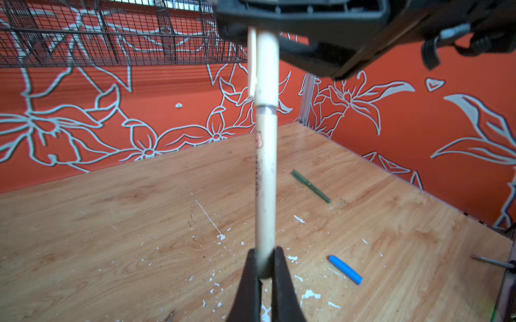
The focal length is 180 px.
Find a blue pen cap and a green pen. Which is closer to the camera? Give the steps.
Blue pen cap: at (341, 265), depth ≈ 32.7 cm
Green pen: at (296, 173), depth ≈ 54.1 cm
Compare the depths: 32.7 < 54.1
Closer: blue pen cap
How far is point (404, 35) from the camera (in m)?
0.091
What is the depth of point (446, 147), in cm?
52.3
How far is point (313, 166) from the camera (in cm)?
59.3
